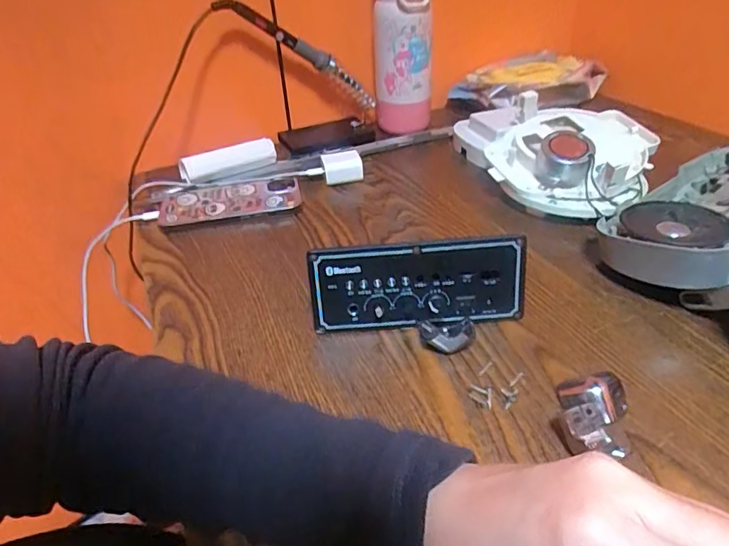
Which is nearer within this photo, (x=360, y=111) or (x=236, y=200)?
(x=236, y=200)

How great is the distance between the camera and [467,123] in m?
0.587

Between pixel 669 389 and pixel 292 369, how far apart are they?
0.788 ft

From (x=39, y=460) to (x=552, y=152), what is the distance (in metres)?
0.426

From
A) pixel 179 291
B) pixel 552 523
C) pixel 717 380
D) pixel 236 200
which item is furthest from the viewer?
pixel 236 200

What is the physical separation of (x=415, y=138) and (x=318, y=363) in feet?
1.138

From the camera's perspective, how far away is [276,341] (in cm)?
36.5

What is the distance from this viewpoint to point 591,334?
0.348m

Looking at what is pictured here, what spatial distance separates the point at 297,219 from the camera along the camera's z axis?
49.7cm

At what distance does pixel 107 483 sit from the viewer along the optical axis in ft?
0.807

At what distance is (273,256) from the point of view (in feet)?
1.493

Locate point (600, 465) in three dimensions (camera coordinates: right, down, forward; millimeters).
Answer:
(69, 57, 146)

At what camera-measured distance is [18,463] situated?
229mm

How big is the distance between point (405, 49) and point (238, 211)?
251 mm

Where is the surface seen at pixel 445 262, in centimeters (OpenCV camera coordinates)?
(5.5, -0.7, 34.1)

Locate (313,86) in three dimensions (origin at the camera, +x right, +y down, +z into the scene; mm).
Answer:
(-61, -227, 604)

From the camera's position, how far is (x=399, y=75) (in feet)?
1.851

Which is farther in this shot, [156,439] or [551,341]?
[551,341]

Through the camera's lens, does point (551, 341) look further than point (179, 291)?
No

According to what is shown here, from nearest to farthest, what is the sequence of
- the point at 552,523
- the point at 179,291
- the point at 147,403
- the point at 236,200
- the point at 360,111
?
the point at 552,523
the point at 147,403
the point at 179,291
the point at 236,200
the point at 360,111

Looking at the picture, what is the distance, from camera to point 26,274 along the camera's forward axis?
681 millimetres

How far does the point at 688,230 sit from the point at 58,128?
55.1 cm

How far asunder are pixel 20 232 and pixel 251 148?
1.045 feet
